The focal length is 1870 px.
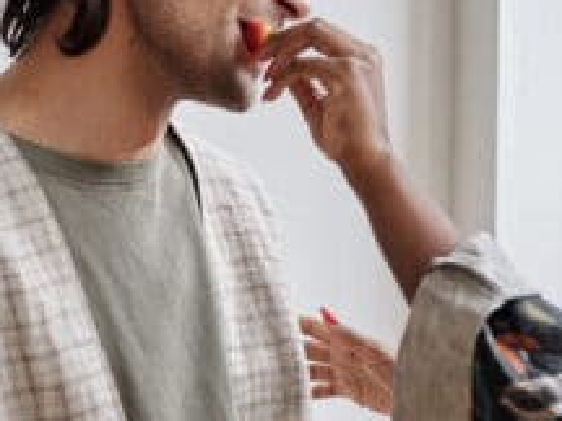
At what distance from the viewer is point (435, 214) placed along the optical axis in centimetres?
137

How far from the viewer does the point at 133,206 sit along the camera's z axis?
1.40 meters

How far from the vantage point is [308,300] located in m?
2.68

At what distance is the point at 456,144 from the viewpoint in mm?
2735

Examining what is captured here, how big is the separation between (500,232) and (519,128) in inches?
6.0

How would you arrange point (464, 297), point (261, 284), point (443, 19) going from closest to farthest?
point (464, 297)
point (261, 284)
point (443, 19)

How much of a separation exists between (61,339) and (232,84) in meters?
0.24

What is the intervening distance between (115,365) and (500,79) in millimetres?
1384

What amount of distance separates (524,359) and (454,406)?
57 mm

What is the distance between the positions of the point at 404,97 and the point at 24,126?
4.61 ft

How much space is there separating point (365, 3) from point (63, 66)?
1.32m

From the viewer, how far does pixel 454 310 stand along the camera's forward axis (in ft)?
4.15

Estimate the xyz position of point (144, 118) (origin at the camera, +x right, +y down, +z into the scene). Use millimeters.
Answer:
(-100, -68, 1406)

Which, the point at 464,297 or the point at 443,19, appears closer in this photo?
the point at 464,297

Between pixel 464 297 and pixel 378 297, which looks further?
pixel 378 297

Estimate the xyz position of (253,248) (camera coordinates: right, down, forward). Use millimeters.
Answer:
(-21, 30, 1513)

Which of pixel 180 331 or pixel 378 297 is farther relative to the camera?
pixel 378 297

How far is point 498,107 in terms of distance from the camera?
8.68 feet

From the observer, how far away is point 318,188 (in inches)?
104

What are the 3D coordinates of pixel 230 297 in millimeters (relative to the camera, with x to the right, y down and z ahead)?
(-39, 68, 1482)

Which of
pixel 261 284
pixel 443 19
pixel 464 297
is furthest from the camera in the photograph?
pixel 443 19

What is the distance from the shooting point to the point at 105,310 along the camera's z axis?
1362 millimetres

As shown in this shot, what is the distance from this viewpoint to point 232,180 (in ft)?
5.06
